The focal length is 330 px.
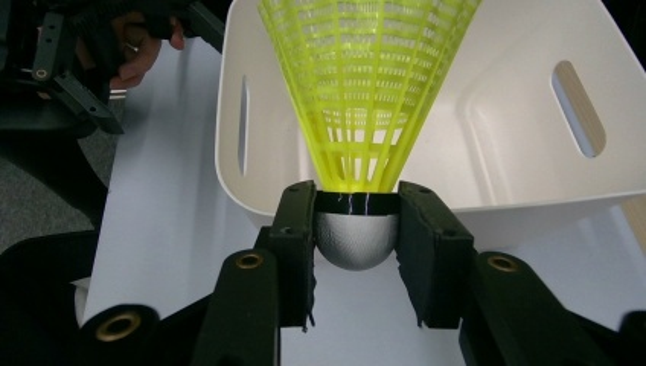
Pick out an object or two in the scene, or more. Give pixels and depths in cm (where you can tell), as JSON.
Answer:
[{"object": "white bin", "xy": [524, 153], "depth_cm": 30.2}, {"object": "shuttlecock", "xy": [366, 99]}]

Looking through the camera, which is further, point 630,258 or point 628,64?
point 630,258

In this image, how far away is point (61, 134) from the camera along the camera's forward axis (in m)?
0.290

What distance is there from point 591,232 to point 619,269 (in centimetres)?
3.7

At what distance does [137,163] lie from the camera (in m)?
0.342

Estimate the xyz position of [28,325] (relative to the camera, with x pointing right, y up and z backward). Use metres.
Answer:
(-0.330, -0.160, -0.370)

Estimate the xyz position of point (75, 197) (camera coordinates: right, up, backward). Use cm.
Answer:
(-34.1, -2.0, -45.4)

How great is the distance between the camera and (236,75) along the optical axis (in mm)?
230

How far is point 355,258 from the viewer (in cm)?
8.9

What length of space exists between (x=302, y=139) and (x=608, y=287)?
0.313 metres

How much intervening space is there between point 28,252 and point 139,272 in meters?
0.317

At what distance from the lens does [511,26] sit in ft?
0.951

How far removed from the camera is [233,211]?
32.0cm

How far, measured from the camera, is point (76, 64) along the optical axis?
0.226 m

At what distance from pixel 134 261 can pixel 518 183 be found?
363mm

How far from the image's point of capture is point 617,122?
0.220m

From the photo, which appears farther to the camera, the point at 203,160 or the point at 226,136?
the point at 203,160
